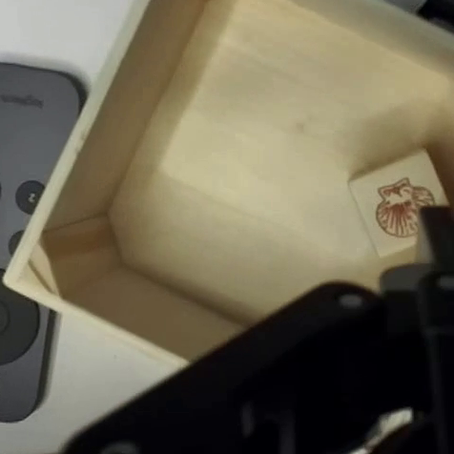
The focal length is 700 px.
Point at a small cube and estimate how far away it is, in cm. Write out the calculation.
Location: (398, 201)
Edge pixels: (363, 221), (443, 187)
Size in the image = √((443 − 363)² + (221 − 187)²) = 87 px
Actual size ≈ 3.0 cm
Distance = focal length × actual size / size in the image = 700 × 3.0 / 87 = 24.1 cm
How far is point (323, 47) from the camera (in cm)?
26.7
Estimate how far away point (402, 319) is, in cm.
12.5
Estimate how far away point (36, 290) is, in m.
0.22
